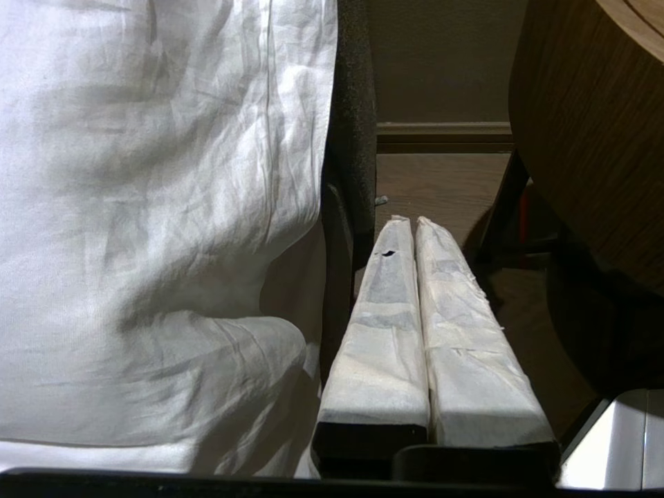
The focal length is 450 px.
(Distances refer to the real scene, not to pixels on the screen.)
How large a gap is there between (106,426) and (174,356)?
0.110ft

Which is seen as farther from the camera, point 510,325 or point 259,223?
point 510,325

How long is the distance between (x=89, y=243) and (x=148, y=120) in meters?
0.06

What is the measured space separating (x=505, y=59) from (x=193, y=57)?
0.66m

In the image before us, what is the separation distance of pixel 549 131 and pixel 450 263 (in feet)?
0.83

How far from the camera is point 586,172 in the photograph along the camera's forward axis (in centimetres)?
28.4

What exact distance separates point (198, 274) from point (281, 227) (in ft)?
0.18

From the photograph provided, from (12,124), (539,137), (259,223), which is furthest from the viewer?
(539,137)

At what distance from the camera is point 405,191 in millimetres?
986

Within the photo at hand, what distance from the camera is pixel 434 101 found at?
0.84 meters

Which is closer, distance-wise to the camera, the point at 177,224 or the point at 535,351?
the point at 177,224

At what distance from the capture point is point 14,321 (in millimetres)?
155

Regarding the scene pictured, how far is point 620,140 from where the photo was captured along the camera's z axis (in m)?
0.24

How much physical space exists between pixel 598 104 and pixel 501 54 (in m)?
0.54

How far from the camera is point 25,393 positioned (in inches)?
6.34

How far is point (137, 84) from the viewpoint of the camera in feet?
0.59

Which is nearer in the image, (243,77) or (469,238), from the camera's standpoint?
(243,77)

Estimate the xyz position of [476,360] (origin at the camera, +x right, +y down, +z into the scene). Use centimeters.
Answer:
(2.7, 2.1, 8.1)

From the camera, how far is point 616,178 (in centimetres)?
26.3

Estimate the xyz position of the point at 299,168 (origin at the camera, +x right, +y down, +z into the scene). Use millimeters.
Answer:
(-16, -43, 242)

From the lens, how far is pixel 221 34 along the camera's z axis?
0.23 m

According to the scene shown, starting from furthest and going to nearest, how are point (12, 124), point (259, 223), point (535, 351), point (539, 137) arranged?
point (535, 351), point (539, 137), point (259, 223), point (12, 124)

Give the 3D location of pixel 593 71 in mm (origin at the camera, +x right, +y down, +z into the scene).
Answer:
(147, -100, 240)
